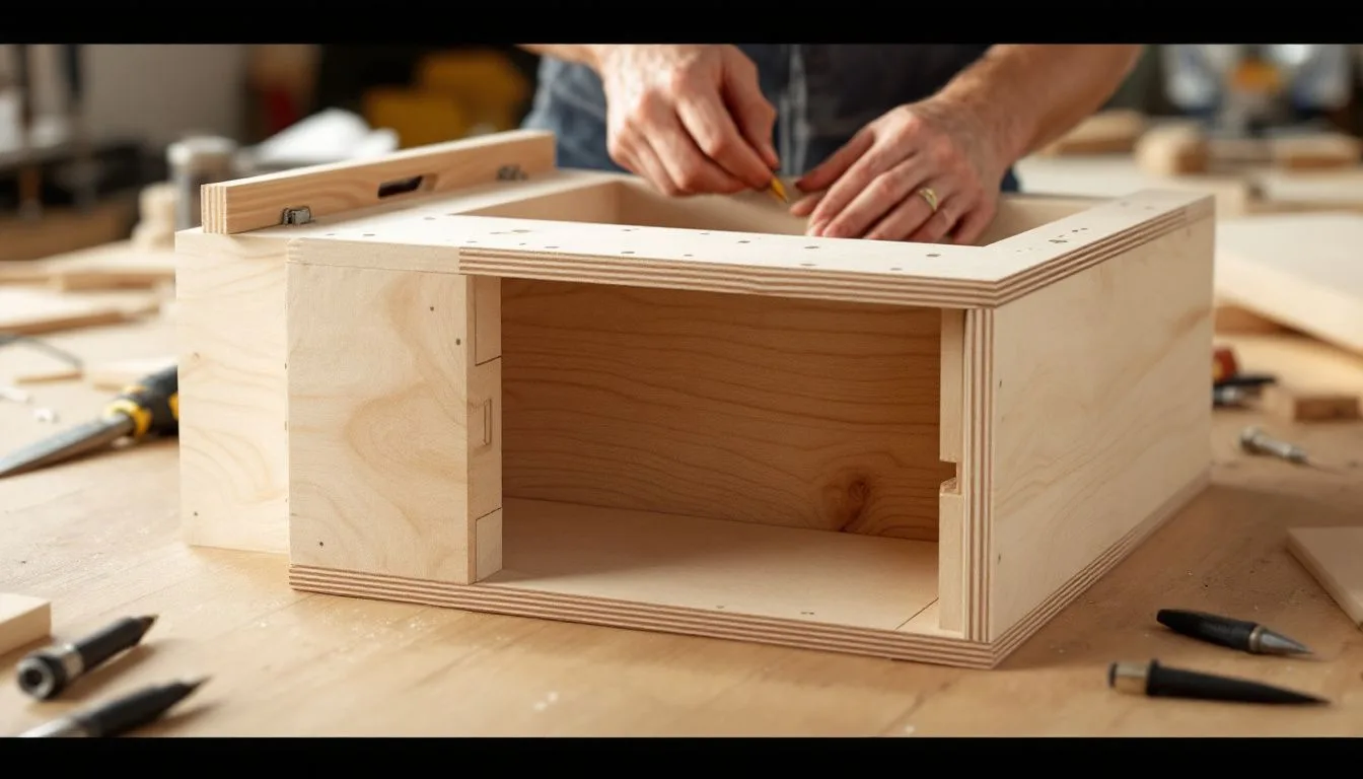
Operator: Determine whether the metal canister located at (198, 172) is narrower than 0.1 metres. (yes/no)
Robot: Yes
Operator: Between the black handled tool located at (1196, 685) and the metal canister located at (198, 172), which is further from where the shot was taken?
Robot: metal canister
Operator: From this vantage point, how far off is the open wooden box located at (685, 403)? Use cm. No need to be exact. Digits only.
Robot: 178
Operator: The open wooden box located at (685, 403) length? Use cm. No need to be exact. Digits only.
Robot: 64
